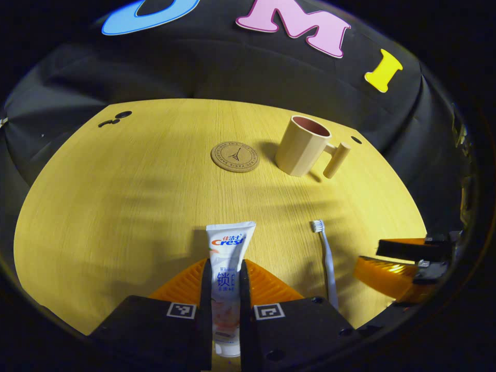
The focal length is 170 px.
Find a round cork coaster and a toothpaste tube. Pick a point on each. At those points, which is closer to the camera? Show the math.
Round cork coaster: pixel (234, 155), depth ≈ 29.5 cm
Toothpaste tube: pixel (229, 236), depth ≈ 12.5 cm
Compare the depths: 12.5 < 29.5
Closer to the camera: toothpaste tube
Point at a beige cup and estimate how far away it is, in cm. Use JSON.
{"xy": [305, 141], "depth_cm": 22.2}
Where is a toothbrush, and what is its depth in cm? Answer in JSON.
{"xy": [319, 225], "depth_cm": 21.3}
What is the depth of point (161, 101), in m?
0.44
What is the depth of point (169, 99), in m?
0.45
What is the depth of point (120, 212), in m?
0.19
